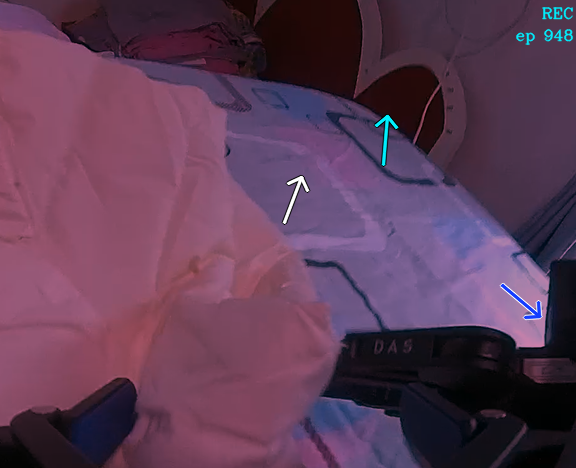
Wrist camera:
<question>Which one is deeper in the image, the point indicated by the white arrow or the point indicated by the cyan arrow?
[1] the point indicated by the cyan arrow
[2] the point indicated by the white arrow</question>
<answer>1</answer>
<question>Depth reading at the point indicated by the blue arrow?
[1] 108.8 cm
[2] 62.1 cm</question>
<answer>2</answer>
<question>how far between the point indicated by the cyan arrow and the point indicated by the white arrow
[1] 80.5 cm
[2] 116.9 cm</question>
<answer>1</answer>
